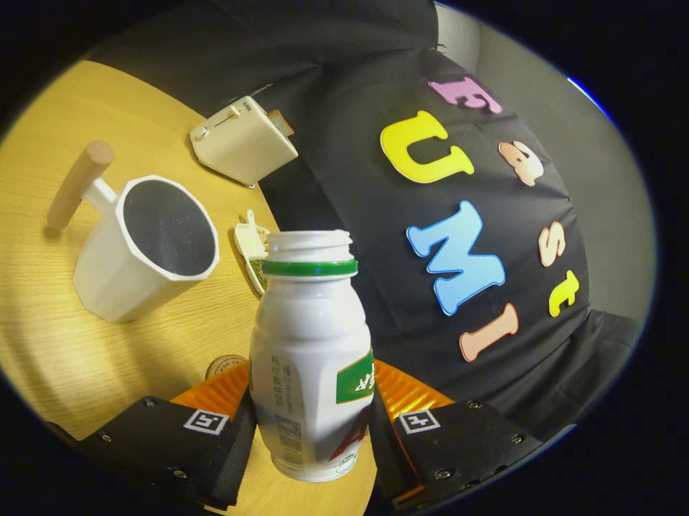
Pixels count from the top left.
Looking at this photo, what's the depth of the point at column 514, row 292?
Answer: About 0.674 m.
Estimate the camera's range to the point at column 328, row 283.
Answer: About 0.086 m.
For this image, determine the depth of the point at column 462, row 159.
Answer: About 0.686 m.
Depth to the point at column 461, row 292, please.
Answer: About 0.693 m.
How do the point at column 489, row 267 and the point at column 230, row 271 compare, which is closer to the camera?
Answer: The point at column 230, row 271.
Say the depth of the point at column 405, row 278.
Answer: About 0.711 m.
